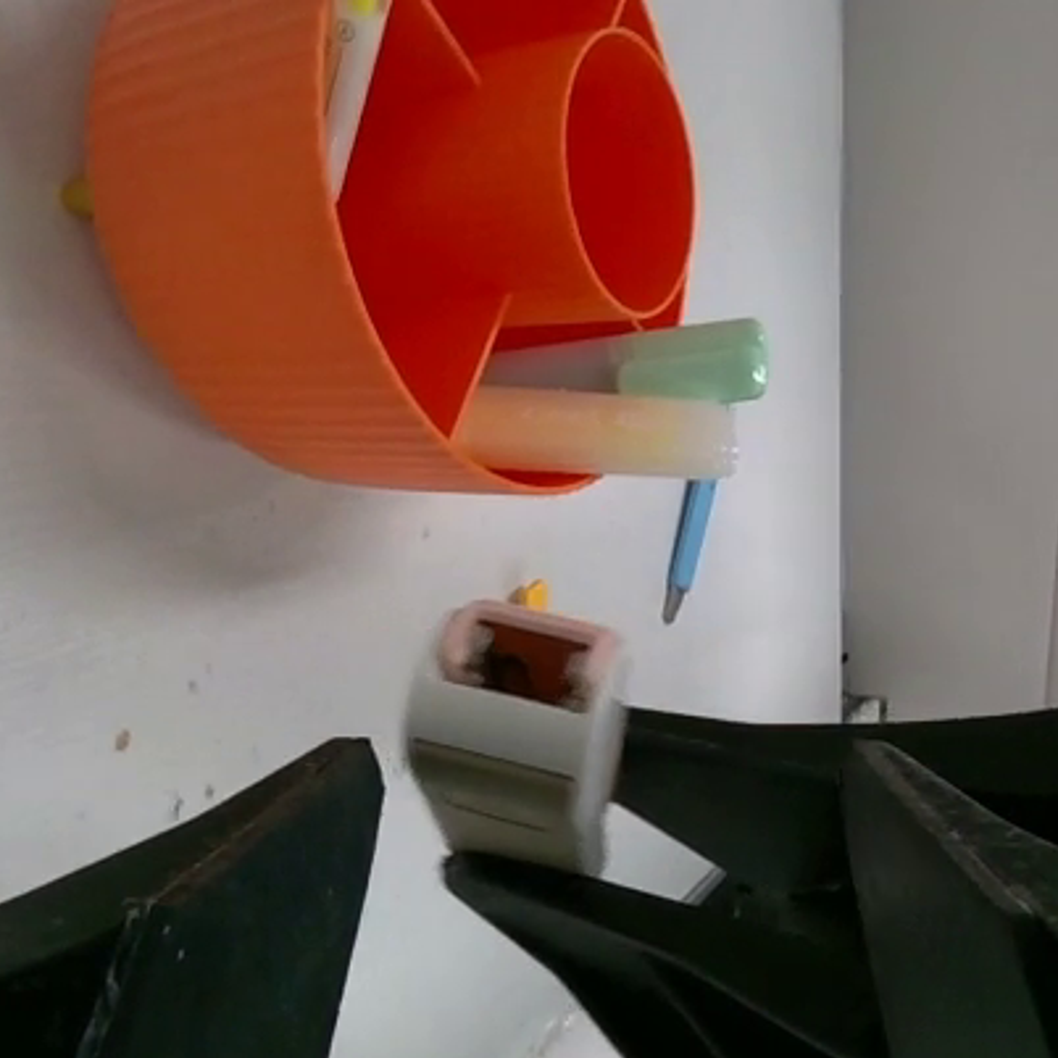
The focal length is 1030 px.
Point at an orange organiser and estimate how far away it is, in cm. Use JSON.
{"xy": [517, 209], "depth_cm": 22.0}
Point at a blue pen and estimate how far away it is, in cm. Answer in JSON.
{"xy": [698, 501], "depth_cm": 53.1}
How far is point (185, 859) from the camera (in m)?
0.098
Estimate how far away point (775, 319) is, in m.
0.612
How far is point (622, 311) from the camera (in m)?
0.239
